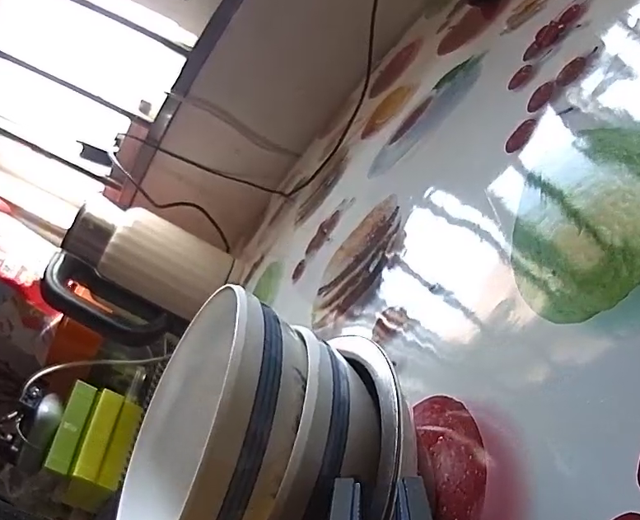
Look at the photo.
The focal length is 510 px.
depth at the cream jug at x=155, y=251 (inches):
24.5
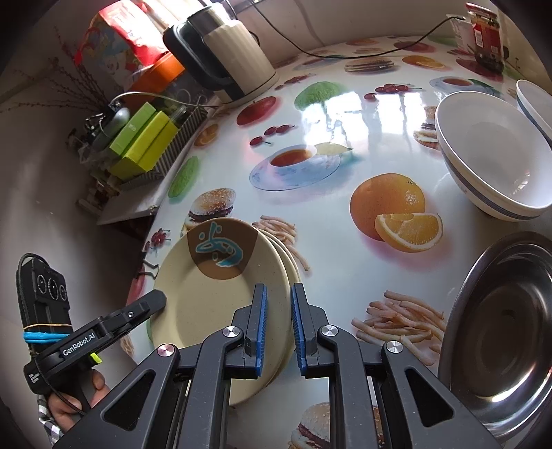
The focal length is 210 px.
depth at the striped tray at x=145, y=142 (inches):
15.3
